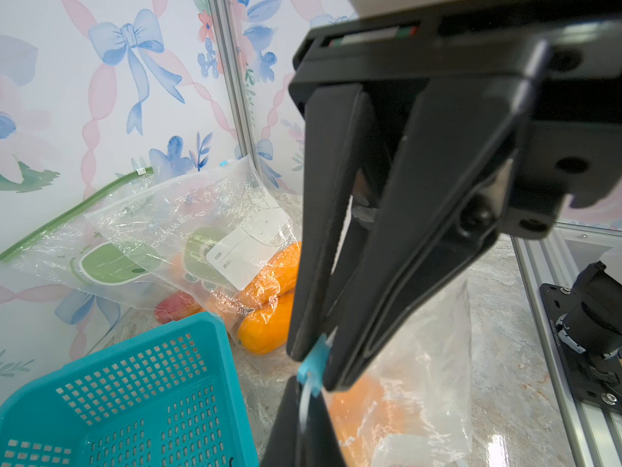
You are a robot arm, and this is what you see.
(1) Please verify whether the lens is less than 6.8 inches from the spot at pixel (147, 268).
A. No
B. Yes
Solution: A
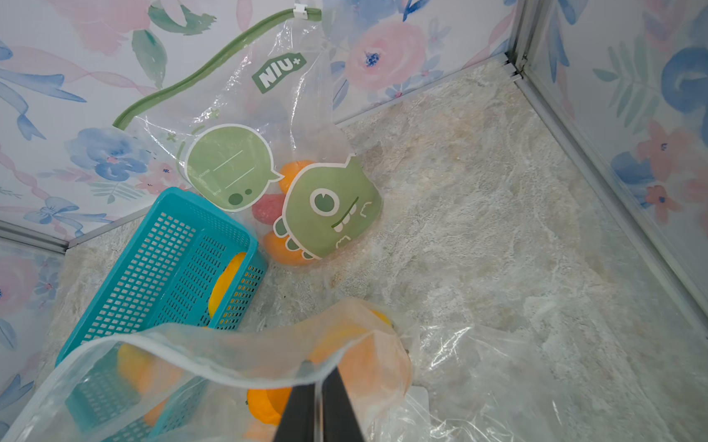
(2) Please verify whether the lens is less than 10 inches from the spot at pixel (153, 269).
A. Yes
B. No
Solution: B
